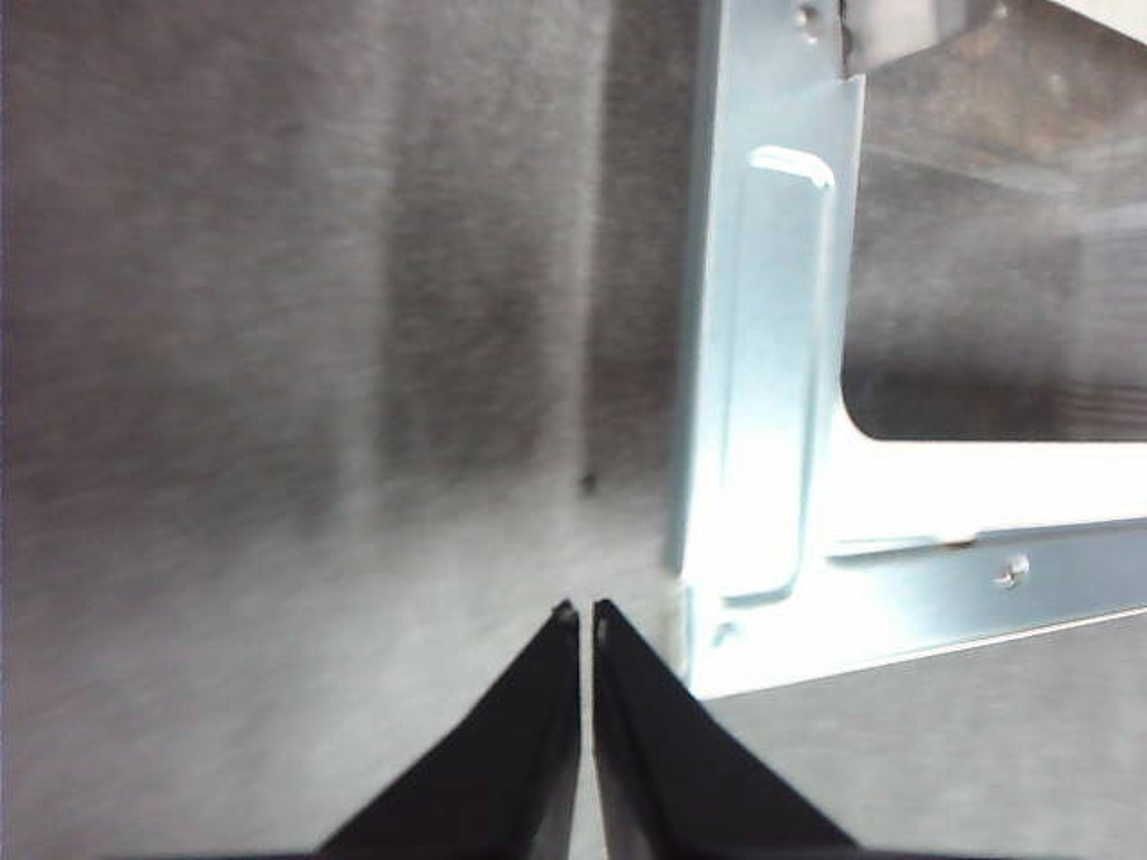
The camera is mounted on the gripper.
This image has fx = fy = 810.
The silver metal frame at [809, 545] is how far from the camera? 0.14m
